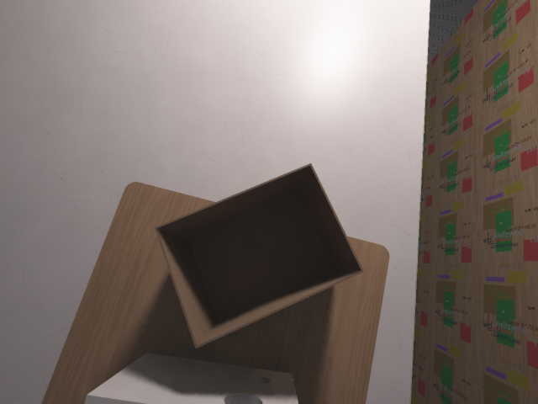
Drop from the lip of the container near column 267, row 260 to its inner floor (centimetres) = 9
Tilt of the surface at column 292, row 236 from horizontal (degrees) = 0
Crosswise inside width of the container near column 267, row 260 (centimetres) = 9
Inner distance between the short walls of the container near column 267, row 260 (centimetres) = 13
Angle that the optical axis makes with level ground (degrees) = 77
